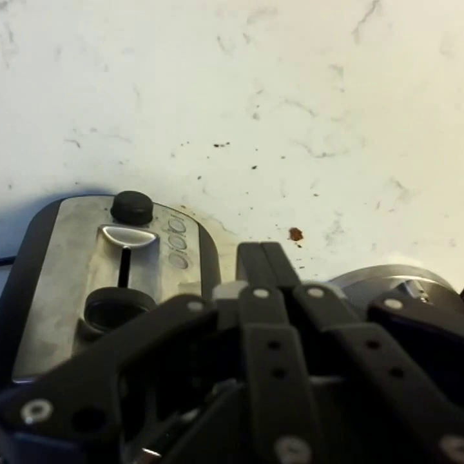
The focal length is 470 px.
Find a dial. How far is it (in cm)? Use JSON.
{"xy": [133, 208], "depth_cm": 31.5}
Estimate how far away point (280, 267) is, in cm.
14.7
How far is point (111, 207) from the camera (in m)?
0.33
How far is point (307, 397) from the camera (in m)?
0.08
